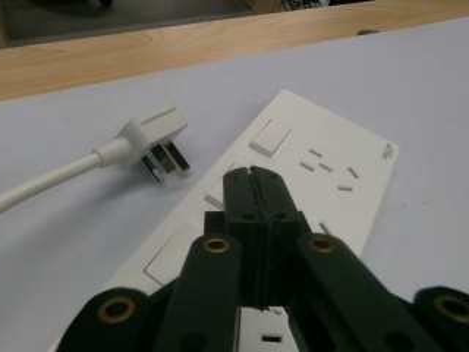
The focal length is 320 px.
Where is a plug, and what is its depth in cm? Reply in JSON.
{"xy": [142, 143], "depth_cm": 16.2}
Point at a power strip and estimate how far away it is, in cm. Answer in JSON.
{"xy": [331, 159], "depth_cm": 18.3}
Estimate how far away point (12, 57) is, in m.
0.272
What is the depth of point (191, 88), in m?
0.244
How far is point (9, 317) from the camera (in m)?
0.137
